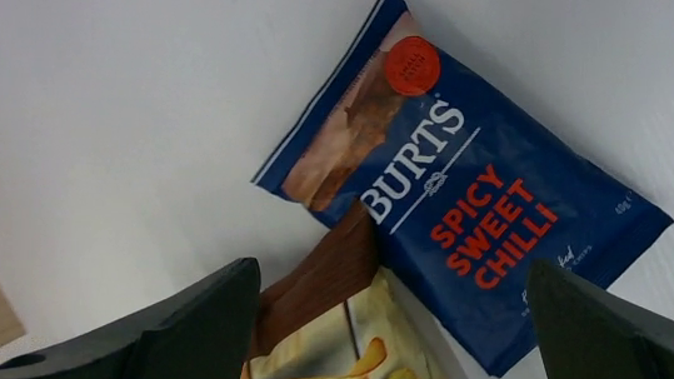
| end effector lateral offset to the bag at pixel 473,192 | right 42 mm |
| forward gap from the gripper tips along the tool axis to the bag at pixel 473,192 | 88 mm |
